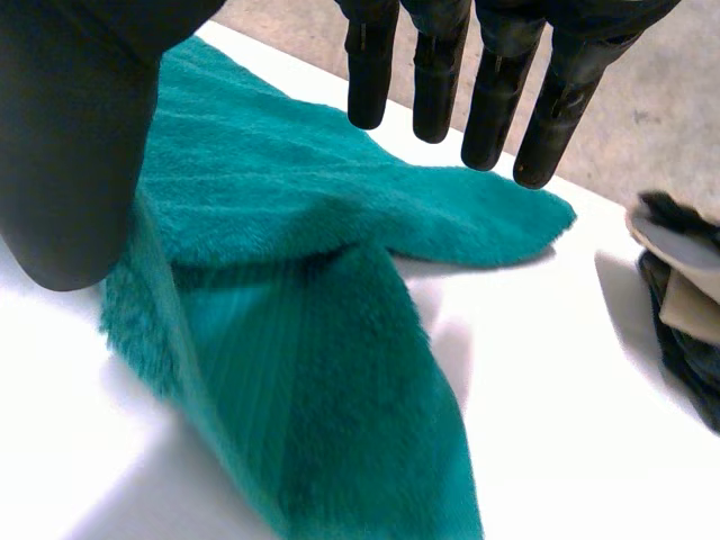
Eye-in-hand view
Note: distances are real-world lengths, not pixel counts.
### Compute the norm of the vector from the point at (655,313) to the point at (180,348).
About 30.9 centimeters

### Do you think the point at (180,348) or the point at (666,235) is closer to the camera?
The point at (180,348)

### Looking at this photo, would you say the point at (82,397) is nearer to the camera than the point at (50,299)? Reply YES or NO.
YES

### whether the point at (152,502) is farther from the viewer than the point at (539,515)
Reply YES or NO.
NO

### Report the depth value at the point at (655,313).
About 30.4 centimeters

